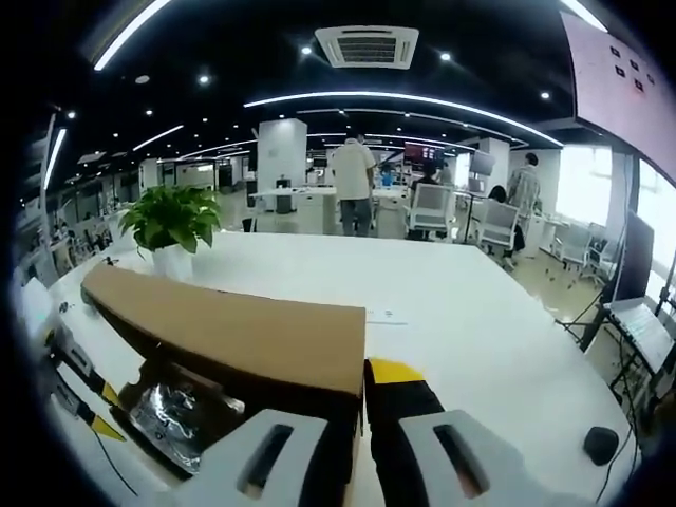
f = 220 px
Operator: How much distance separates the camera from the white table at 475,318? [m] Reply in plain English.
Robot: 0.46 metres from the camera.
Operator: Camera-to-spot at 530,287 range? [m] Reply in plain English.
Robot: The depth is 2.11 metres.
Operator: which one closer to camera, the spot at 340,99 or the potted plant at 169,222? Reply in plain English.
Robot: It's the potted plant at 169,222.
Operator: depth of the spot at 341,164
[m] Reply in plain English.
Robot: Somewhere near 2.42 metres.
Operator: Quick check: how far is the white table at 475,318 from the spot at 310,117? [m] Reply in plain English.
Robot: My estimate is 5.67 metres.
Operator: Along the viewing direction, how far away is the spot at 310,117? [m] Reply in plain English.
Robot: The spot at 310,117 sits about 4.61 metres away.
Operator: How far would I have to move to get from the spot at 341,164 to the potted plant at 169,222 in a straight line? [m] Reply in plain English.
Robot: ~2.23 metres
